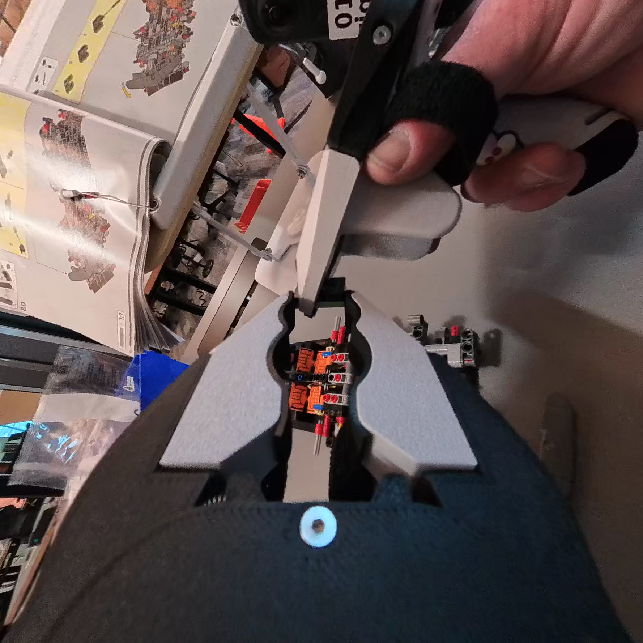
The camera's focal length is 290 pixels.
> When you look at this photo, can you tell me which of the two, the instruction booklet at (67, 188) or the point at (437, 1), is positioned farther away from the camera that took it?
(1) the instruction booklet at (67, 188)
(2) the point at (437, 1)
(1) the instruction booklet at (67, 188)
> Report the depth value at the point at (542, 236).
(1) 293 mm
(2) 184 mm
(2) 184 mm
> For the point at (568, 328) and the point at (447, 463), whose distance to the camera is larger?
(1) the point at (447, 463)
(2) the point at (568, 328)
(2) the point at (568, 328)
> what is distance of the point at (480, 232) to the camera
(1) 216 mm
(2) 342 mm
(1) 216 mm
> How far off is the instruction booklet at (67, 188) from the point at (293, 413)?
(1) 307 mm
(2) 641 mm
(1) 307 mm
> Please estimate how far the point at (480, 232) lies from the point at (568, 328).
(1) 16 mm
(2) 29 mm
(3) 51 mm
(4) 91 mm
(4) 91 mm
